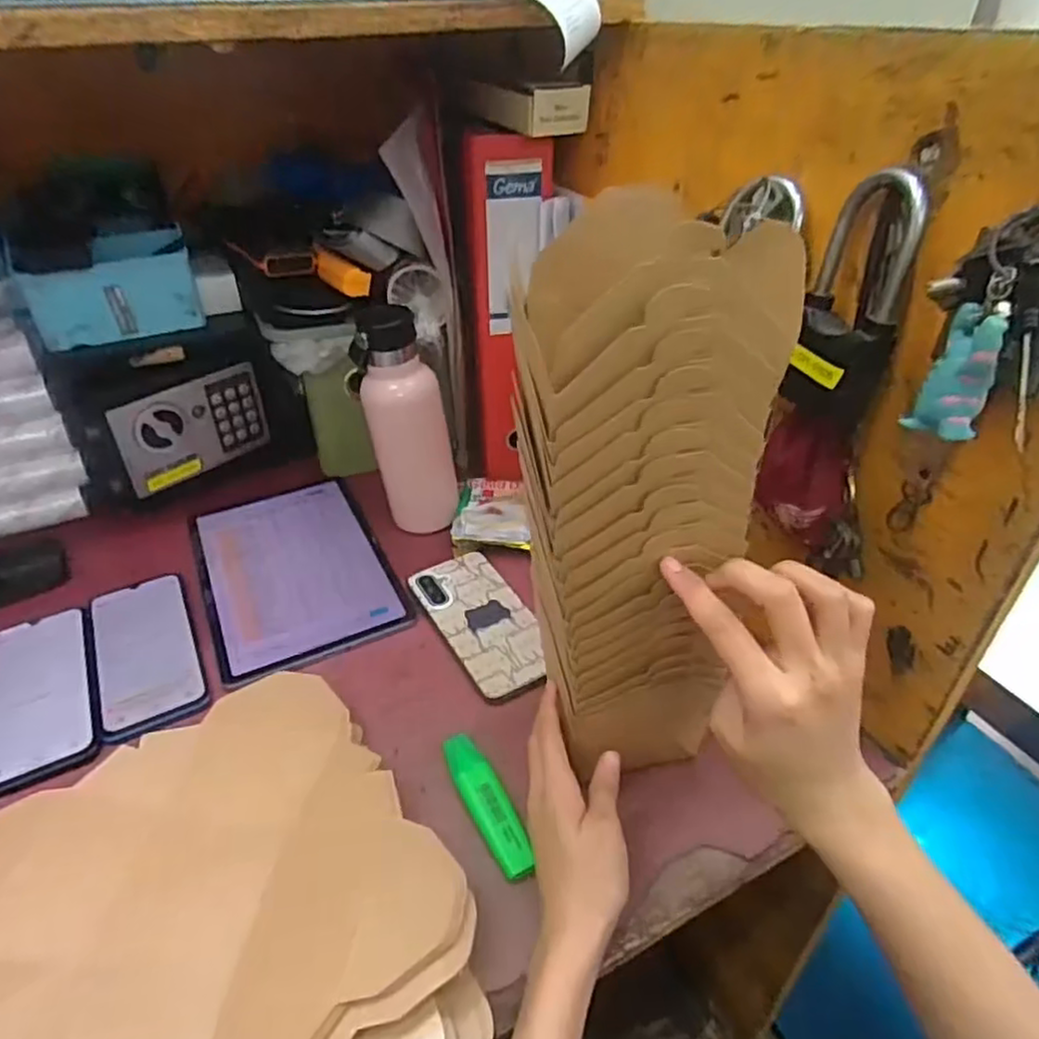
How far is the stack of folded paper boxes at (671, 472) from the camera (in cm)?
34.6
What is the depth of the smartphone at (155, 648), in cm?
57.3
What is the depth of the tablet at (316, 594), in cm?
64.8
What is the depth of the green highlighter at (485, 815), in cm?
45.6
